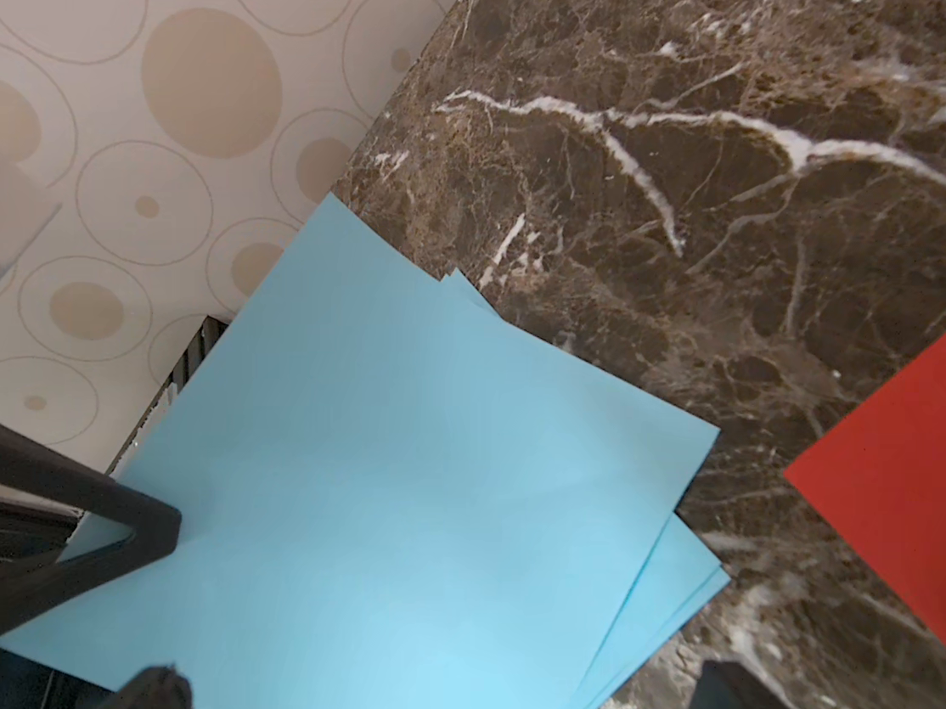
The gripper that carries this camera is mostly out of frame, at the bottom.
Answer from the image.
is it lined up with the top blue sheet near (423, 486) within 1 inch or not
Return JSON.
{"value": false}
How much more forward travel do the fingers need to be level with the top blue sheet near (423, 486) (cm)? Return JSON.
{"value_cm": 12.9}
